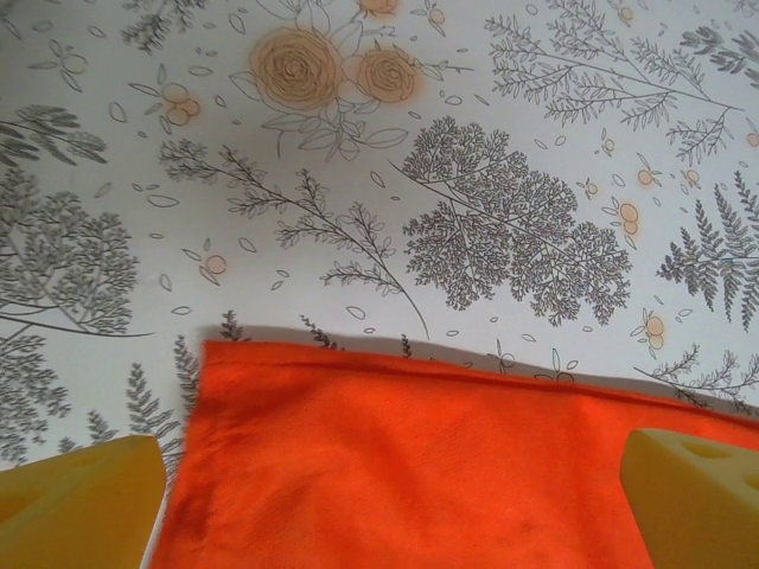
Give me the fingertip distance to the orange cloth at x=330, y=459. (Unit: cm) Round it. 9 centimeters
